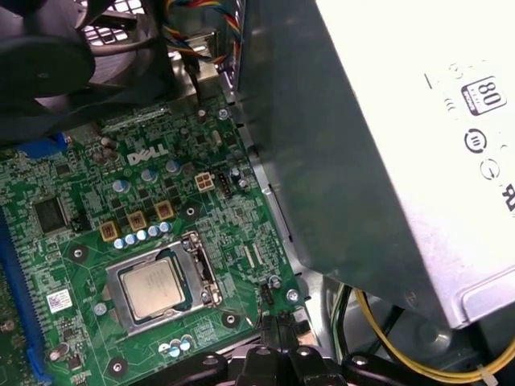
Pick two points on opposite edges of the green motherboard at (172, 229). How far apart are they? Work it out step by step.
Real size: about 15.9 cm
Endpoints: (26, 285), (263, 196)
Apparent size = sqrt((263 - 26)^2 + (285 - 196)^2) = 253 px
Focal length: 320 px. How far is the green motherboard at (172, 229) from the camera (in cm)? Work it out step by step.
Distance = focal length * real size / apparent size = 320 * 15.9 / 253 = 20.1 cm
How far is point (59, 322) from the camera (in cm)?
19.6
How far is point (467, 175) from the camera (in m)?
0.081
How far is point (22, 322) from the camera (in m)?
0.183
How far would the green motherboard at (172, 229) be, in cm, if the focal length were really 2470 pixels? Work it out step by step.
Distance = focal length * real size / apparent size = 2470 * 15.9 / 253 = 155.2 cm
